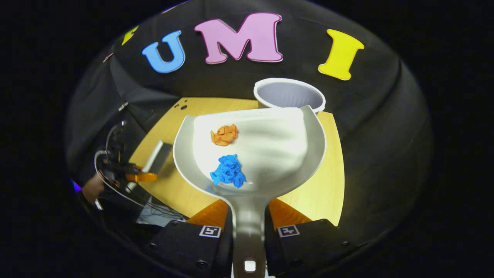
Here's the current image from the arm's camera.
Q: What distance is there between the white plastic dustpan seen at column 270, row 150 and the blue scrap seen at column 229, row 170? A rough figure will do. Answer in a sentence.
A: It's about 60 millimetres.
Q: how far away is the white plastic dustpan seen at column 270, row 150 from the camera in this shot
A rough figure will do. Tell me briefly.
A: About 158 millimetres.
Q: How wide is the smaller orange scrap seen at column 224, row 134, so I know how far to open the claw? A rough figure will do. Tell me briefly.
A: Approximately 42 millimetres.
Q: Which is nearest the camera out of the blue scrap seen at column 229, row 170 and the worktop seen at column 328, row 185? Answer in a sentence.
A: That would be the blue scrap.
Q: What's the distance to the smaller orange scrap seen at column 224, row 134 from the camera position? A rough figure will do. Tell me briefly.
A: Around 169 millimetres.
